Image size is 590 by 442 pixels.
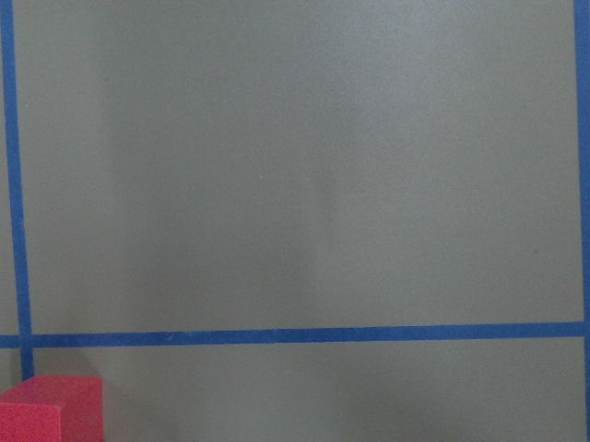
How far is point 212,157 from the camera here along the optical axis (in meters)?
0.299

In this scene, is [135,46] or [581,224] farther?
[135,46]

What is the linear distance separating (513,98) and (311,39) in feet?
0.466

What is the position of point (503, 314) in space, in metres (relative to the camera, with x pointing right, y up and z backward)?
(0.140, -0.064, -0.285)

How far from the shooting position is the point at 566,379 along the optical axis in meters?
0.282

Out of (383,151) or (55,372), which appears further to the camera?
(55,372)

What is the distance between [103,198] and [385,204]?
20.0 centimetres

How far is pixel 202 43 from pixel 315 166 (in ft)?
0.386

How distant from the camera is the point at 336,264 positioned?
0.293 meters

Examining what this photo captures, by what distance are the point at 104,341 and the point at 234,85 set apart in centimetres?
20.6

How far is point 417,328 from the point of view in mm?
289

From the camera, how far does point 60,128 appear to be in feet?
1.007

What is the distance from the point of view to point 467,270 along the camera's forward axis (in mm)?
286

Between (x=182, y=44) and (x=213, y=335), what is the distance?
207 millimetres

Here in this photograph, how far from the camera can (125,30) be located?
0.302 metres

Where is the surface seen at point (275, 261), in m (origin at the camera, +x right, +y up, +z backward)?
(-0.014, -0.030, -0.296)

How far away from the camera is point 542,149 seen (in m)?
0.281

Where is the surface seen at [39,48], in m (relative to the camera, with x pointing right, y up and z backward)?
(-0.186, 0.125, -0.307)

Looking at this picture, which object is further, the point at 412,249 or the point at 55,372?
the point at 55,372

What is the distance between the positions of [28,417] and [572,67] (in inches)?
16.26

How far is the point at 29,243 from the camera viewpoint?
31.0cm
